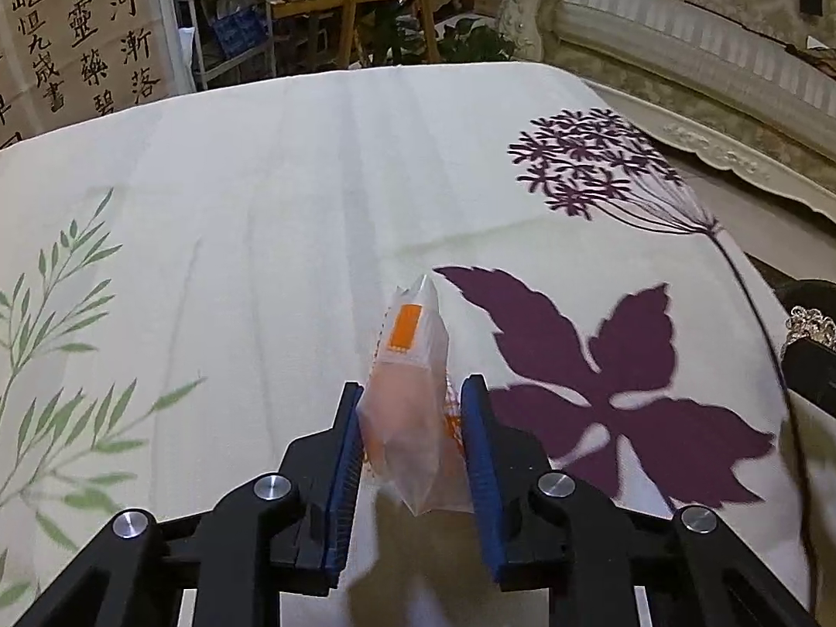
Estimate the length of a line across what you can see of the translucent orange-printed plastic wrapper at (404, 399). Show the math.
True size ≈ 2.3 cm
Endpoints: (358, 406), (453, 392)
Size in the image = √((453 - 358)² + (406 - 392)²) = 96 px
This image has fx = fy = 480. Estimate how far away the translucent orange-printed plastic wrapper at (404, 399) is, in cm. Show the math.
Distance = focal length × true size / size in the image = 480 × 2.3 / 96 = 11.5 cm
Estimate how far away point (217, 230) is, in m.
0.207
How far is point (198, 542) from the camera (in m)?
0.060
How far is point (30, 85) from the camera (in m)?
0.586
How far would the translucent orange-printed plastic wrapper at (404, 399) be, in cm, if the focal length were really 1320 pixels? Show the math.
Distance = focal length × true size / size in the image = 1320 × 2.3 / 96 = 31.6 cm
